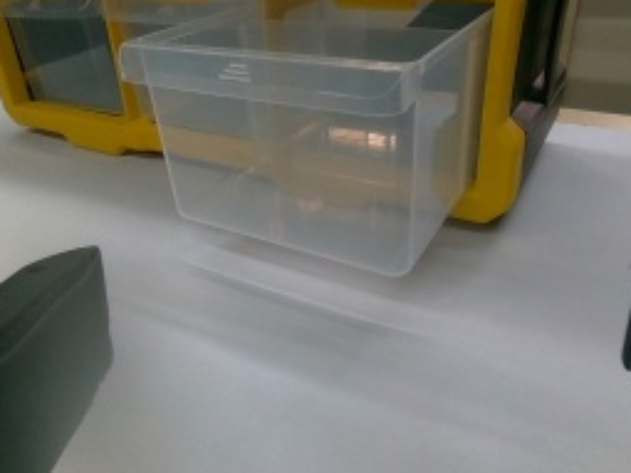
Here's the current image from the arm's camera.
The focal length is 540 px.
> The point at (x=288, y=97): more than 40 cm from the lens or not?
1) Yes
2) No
2
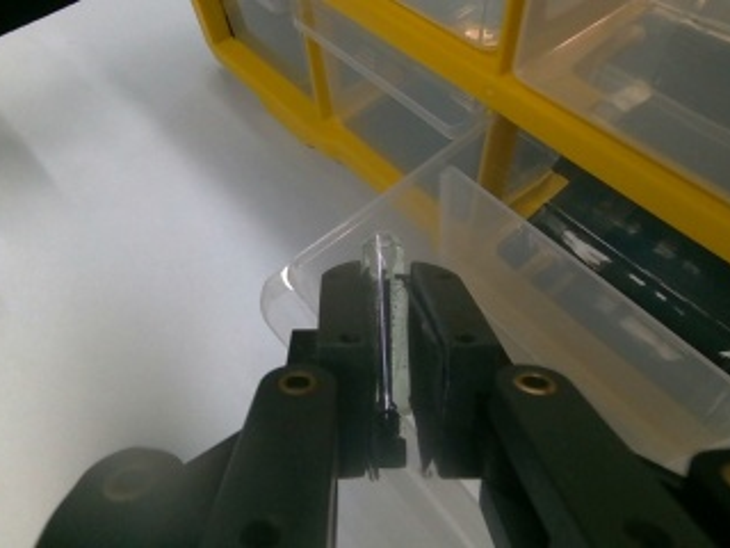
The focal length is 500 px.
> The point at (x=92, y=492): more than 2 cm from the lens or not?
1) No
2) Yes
2
